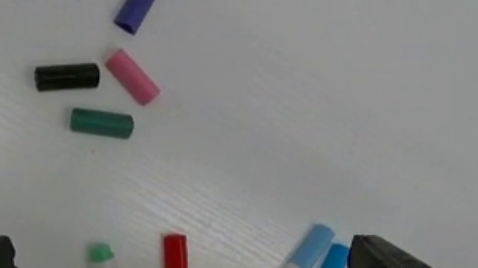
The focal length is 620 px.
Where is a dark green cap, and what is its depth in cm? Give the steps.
Position in the image: (101, 123)
Opposite edges: (70, 119), (133, 127)
Size in pixels = √((133 - 70)² + (127 - 119)²) = 64 px
Actual size ≈ 3.1 cm
Depth = focal length × actual size / size in pixels = 620 × 3.1 / 64 = 30.0 cm
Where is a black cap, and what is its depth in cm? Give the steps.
Position in the image: (67, 78)
Opposite edges: (35, 79), (99, 75)
Size in pixels = √((99 - 35)² + (79 - 75)²) = 64 px
Actual size ≈ 3.1 cm
Depth = focal length × actual size / size in pixels = 620 × 3.1 / 64 = 30.0 cm
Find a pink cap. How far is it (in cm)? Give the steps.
Position in the image: (133, 76)
Opposite edges: (112, 56), (152, 100)
Size in pixels = √((152 - 112)² + (100 - 56)²) = 59 px
Actual size ≈ 3.0 cm
Depth = focal length × actual size / size in pixels = 620 × 3.0 / 59 = 31.5 cm
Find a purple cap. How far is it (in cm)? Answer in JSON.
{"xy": [139, 3], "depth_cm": 31.6}
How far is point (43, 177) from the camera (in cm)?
30.6
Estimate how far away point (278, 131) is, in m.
0.357
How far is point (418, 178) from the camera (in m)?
0.400
